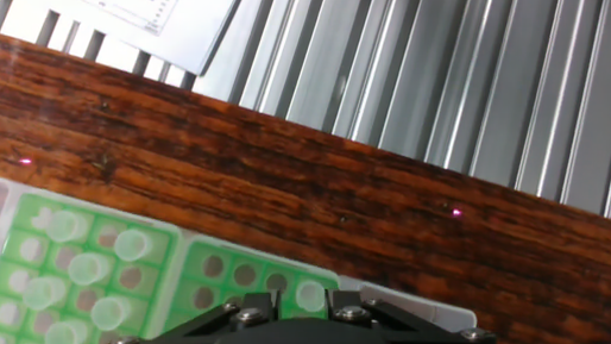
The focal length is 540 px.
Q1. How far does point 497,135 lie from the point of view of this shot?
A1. 0.444 meters

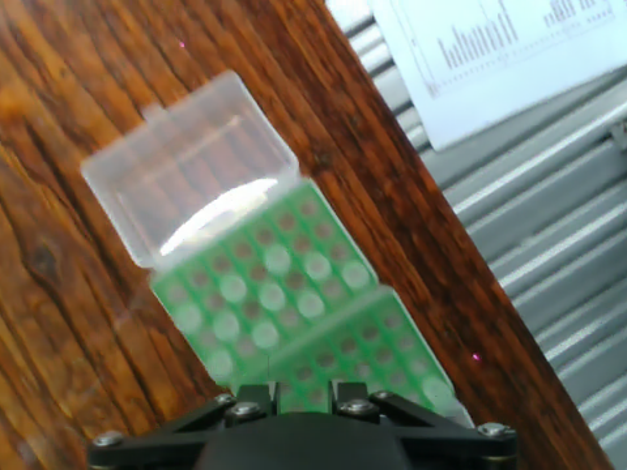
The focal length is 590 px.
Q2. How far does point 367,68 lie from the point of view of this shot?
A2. 0.507 meters

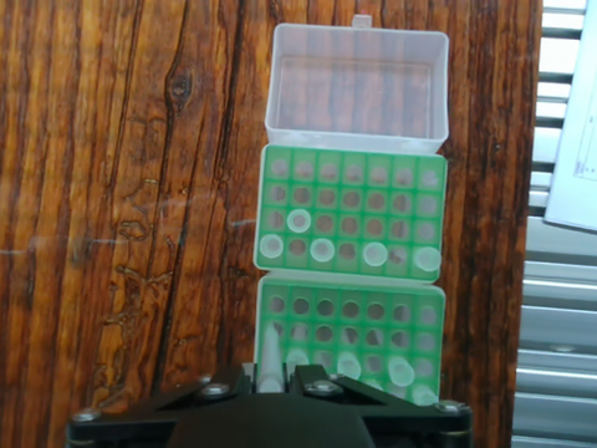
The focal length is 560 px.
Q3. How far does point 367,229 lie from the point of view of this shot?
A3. 0.374 meters

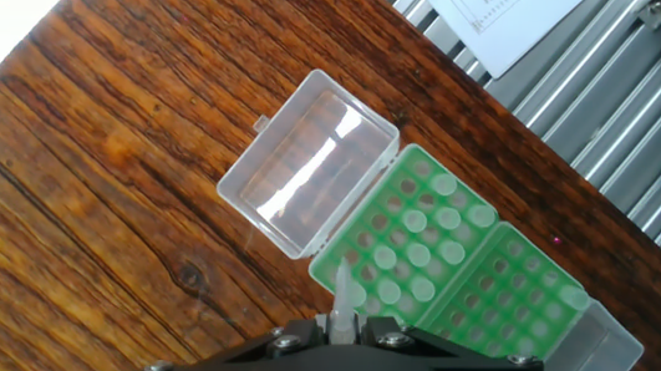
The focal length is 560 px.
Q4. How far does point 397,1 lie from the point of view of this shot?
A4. 0.529 meters

